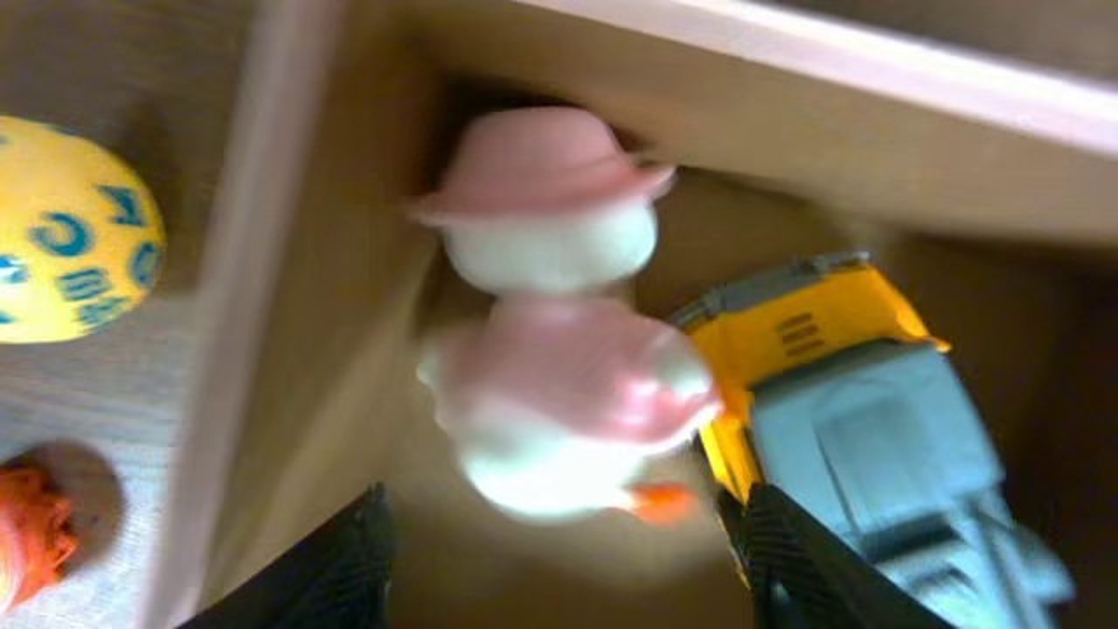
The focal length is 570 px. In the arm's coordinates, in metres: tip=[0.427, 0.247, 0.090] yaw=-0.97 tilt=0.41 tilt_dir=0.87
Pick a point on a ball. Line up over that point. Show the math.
Ball: pixel (82, 238)
Spot straight below the gripper: (574, 452)
Gap right in the picture ≈ -0.141 m
Gap up in the picture ≈ 0.054 m
Picture right, in the arm's axes = (cos(yaw), sin(yaw)) = (cos(-0.97), sin(-0.97)) = (0.565, -0.825)
Picture up, in the arm's axes = (-sin(yaw), cos(yaw)) = (0.825, 0.565)
Move = gap right * picture right + gap up * picture up = -0.141 * (0.565, -0.825) + 0.054 * (0.825, 0.565) = (-0.035, 0.147) m
Target = tip + move = (0.427, 0.247) + (-0.035, 0.147) = (0.392, 0.394) m
Length of the move = sqrt((-0.035)^2 + 0.147^2) = 0.151 m
Lined up before moving (within 0.02 m)? 0.151 >= 0.02, so no
